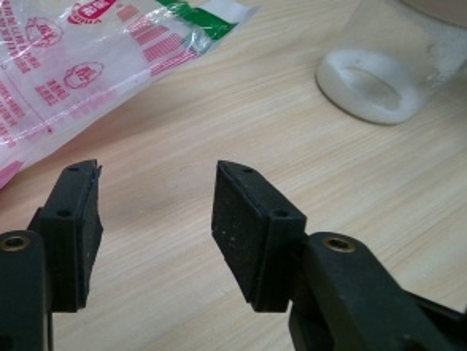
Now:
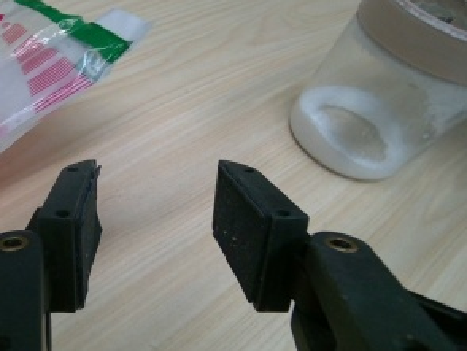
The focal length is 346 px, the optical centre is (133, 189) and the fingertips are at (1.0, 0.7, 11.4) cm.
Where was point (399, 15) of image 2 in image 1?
out of view
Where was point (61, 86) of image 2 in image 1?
[173, 56]
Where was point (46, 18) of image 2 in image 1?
[156, 2]
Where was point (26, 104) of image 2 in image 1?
[143, 68]
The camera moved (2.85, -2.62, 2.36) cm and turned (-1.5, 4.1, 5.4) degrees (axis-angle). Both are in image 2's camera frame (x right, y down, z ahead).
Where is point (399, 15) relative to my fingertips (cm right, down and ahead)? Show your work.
Match in image 1: out of view, so can't triangulate
Estimated depth ≈ 16.2 cm
Right of the camera ≈ 12.6 cm
Down from the camera ≈ -8.3 cm
Offset = (right, down, depth) - fingertips = (12.6, -8.3, 16.2) - (1.0, 0.7, 11.4) = (11.6, -9.0, 4.8) cm
Between the fingers? no
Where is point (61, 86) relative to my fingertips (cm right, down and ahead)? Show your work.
Match in image 1: (173, 56)
Lens distortion: small
With the camera's turn undone = (173, 56) rotated by (1.5, -4.1, -5.4) degrees = (135, 44)
Shift in x = 135 - 61 = 74 px
Pixels from centre = 135 - 133 = 2 px
Depth = (focal length * move right - pixels from centre * move ahead) / shift = (346 * 2.85 - 2 * 2.36) / 74 = (986.1 - 4.72) / 74 = 981.38 / 74 = 13.3 cm
Right of the camera = (x - centre x) * depth / focal length = (61 - 133) * 13.3 / 346 = -2.8 cm
Down from the camera = (y - centre y) * depth / focal length = (86 - 189) * 13.3 / 346 = -4.0 cm
Offset = (right, down, depth) - fingertips = (-2.8, -4.0, 13.3) - (1.0, 0.7, 11.4) = (-3.8, -4.7, 1.9) cm
Between the fingers? no
